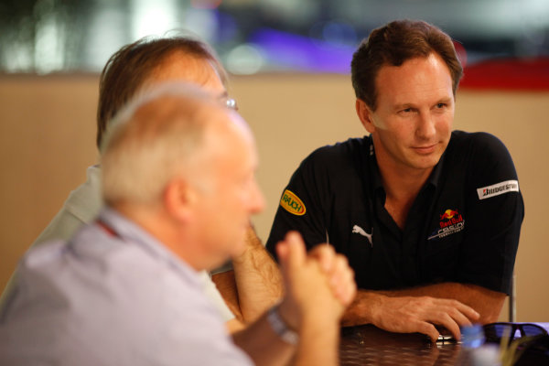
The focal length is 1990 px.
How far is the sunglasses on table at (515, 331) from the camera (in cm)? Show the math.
Endpoints: (484, 341), (546, 330)
Real span ~ 11.7 cm
Span in the image = sqrt((546 - 484)**2 + (341 - 330)**2) = 63 px
Distance from the camera = focal length * real span / span in the image = 1990 * 11.7 / 63 = 369.6 cm
